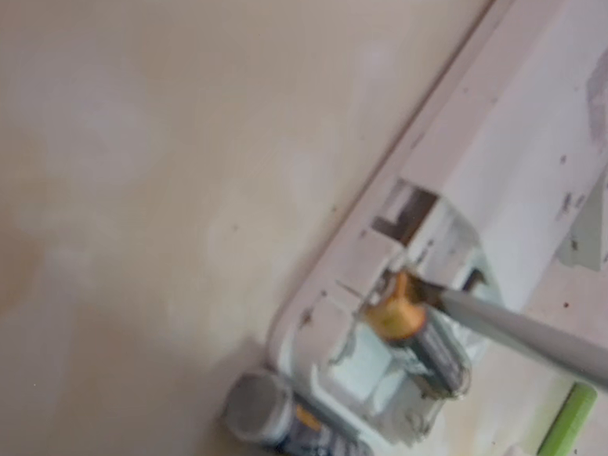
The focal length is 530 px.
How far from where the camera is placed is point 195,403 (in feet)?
0.255

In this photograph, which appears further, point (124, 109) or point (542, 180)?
point (542, 180)

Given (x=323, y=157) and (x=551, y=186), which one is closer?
(x=323, y=157)

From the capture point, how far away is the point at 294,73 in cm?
6.9

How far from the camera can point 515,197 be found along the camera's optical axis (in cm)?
9.7

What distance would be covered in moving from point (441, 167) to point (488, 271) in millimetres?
27

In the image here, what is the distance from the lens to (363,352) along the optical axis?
88 millimetres

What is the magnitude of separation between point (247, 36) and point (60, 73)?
2.2 cm

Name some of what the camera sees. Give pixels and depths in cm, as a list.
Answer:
- long white plastic remote control (538,117): 9.3 cm
- slim lime-green battery (570,426): 27.2 cm

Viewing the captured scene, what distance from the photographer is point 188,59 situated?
5.7 cm

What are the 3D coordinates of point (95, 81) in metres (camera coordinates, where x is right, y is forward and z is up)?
(-0.021, 0.050, 0.014)

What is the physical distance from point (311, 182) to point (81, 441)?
44 mm

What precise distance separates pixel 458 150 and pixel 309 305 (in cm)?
3.3

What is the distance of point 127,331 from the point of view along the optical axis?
0.211 feet

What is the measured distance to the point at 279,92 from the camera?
6.8cm

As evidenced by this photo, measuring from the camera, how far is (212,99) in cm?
6.1

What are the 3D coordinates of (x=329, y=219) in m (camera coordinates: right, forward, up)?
(0.004, 0.086, 0.001)

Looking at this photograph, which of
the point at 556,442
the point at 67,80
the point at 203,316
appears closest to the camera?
the point at 67,80
